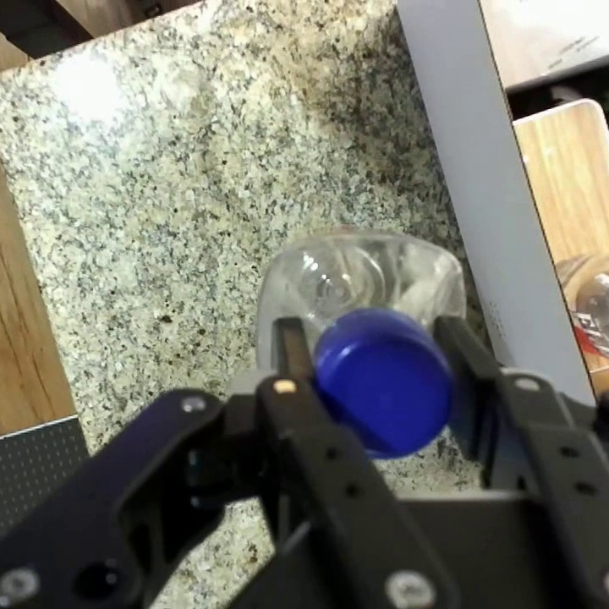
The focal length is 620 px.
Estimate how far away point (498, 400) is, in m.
0.125
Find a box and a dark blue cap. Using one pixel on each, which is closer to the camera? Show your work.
Box: at (564, 36), depth ≈ 45.8 cm
Dark blue cap: at (383, 375), depth ≈ 13.6 cm
Depths: 13.6 < 45.8
Answer: dark blue cap
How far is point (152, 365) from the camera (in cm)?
68.8
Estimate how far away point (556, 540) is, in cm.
8.0
